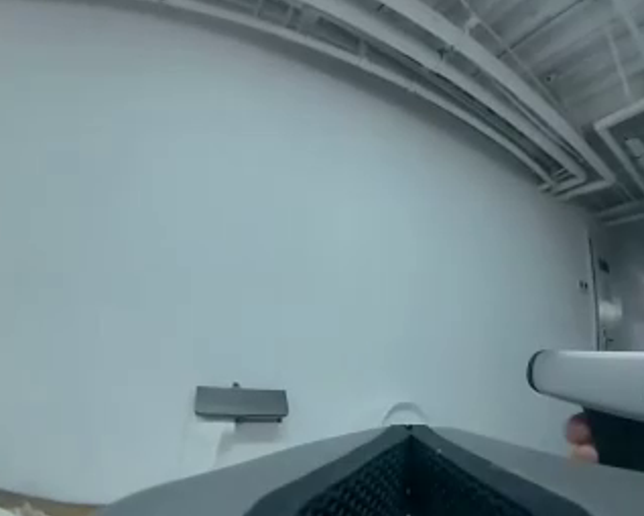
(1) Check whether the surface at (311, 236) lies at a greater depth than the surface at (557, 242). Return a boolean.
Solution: False
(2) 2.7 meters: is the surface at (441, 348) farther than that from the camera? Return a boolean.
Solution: False
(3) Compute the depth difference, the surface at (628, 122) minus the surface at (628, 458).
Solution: 1.30 meters
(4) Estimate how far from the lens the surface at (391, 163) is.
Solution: 1.46 meters
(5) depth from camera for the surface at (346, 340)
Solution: 1.16 meters
